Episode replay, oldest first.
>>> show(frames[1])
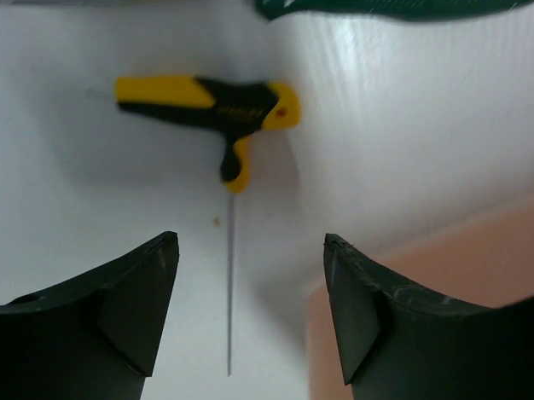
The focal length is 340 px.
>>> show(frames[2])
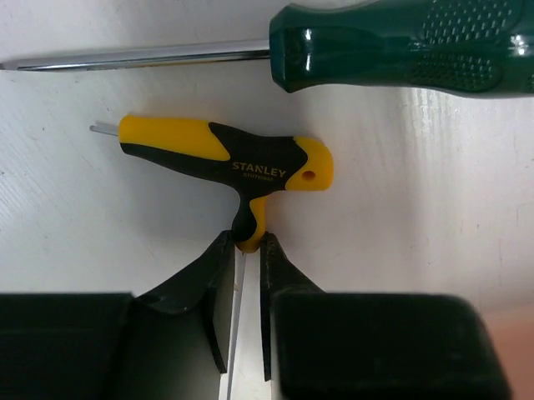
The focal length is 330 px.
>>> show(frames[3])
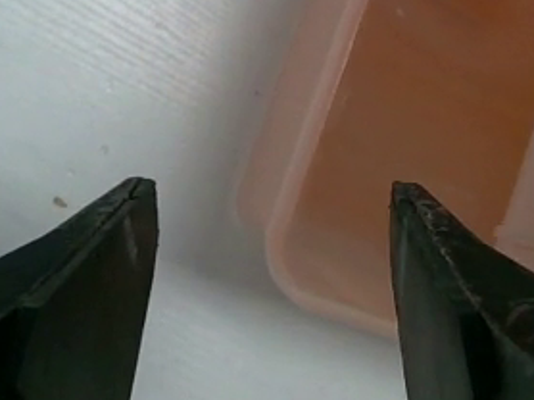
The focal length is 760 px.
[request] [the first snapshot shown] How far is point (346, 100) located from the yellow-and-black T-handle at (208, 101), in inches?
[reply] about 2.5 in
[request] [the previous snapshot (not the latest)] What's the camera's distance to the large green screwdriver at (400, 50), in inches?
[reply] about 3.3 in
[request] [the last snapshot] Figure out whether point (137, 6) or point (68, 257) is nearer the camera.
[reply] point (68, 257)
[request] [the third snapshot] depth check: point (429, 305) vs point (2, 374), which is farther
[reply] point (429, 305)
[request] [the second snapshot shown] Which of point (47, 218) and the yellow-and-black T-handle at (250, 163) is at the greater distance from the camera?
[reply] point (47, 218)
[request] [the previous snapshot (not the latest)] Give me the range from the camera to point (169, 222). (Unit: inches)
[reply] about 5.9 in
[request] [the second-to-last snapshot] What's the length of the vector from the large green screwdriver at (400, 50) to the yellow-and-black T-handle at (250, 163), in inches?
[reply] about 2.3 in
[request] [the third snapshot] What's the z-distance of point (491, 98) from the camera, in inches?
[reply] about 15.5 in
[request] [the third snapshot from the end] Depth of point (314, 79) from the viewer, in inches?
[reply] about 5.8 in
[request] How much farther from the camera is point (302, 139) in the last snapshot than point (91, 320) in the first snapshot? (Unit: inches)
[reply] 7.3 in
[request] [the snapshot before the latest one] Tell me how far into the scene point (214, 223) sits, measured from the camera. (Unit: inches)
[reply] about 5.8 in
